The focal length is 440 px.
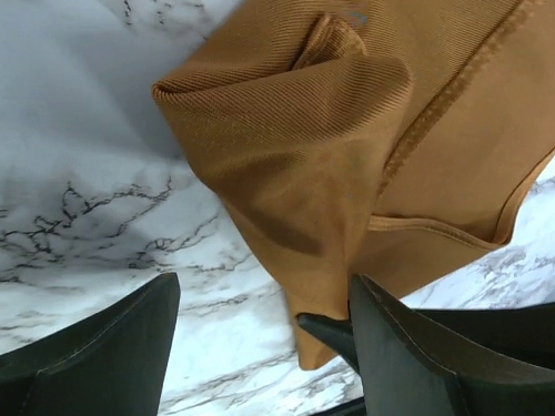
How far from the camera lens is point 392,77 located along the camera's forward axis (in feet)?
0.294

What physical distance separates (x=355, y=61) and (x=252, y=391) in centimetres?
24.6

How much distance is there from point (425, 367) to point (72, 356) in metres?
0.063

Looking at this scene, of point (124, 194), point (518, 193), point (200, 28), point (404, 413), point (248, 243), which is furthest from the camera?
point (518, 193)

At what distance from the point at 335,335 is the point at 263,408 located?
15.2cm

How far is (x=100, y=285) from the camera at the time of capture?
0.485ft

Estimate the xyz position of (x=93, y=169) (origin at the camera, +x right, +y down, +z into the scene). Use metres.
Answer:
(-0.050, -0.010, 0.119)

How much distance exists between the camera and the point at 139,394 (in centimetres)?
10.7

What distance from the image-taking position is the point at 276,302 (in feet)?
0.726

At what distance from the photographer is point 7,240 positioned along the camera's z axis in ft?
0.388

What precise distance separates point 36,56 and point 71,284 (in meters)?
0.075

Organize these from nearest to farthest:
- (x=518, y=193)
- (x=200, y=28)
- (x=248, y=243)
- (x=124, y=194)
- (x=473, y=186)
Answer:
1. (x=200, y=28)
2. (x=124, y=194)
3. (x=248, y=243)
4. (x=473, y=186)
5. (x=518, y=193)

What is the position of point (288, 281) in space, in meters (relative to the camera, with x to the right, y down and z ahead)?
(0.004, 0.028, 0.166)

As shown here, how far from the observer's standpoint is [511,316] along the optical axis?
0.173m

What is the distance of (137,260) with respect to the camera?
5.88 inches

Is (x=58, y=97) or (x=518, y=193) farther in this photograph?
(x=518, y=193)

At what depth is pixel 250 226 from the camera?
143 mm

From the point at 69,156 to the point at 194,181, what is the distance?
3.9cm

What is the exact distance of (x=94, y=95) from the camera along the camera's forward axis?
106 millimetres

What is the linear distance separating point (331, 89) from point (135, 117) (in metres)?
0.053

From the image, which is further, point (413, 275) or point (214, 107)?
point (413, 275)

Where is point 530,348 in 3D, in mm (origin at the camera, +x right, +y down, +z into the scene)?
(95, 53, 159)

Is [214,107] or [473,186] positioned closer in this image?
[214,107]
